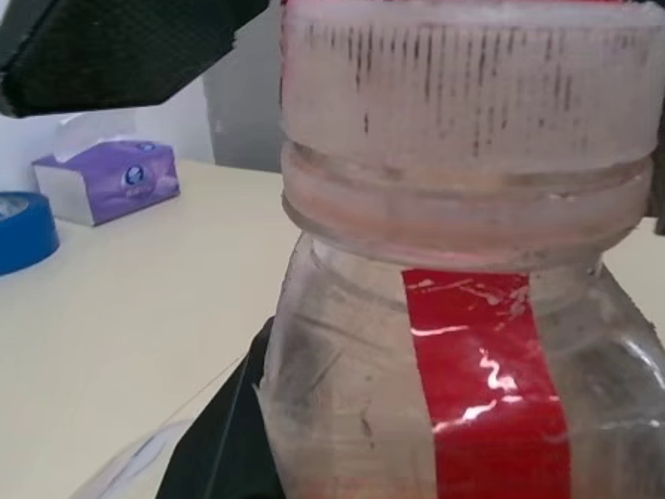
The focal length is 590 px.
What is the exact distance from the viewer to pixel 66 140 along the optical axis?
2.202ft

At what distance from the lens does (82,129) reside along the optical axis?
682 mm

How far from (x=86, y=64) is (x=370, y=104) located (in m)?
0.034

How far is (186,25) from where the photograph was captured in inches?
3.19

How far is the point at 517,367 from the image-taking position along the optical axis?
0.188 ft

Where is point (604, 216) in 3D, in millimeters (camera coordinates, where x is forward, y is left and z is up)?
(58, -28, 3)

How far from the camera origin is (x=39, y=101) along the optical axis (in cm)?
6.6

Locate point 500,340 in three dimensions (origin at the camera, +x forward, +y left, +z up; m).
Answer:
(0.059, -0.017, -0.009)

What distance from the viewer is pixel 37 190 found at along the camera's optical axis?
0.710 meters

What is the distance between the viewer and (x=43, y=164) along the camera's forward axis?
2.222ft

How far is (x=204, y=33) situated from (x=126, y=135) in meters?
0.689

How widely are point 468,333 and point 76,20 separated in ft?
0.179

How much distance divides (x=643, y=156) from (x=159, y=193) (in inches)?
27.61

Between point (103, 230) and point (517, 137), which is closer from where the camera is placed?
point (517, 137)

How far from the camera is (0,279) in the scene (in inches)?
21.74

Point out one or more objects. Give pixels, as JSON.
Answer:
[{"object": "bottle", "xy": [481, 398]}]

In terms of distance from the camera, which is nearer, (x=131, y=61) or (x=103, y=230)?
(x=131, y=61)
